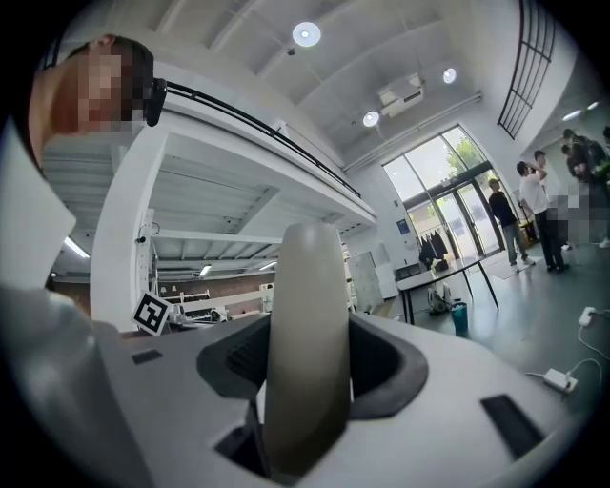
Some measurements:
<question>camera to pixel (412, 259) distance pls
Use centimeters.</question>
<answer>About 385.2 cm.</answer>
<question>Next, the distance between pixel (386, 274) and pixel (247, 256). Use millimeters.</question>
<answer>About 4076 mm.</answer>
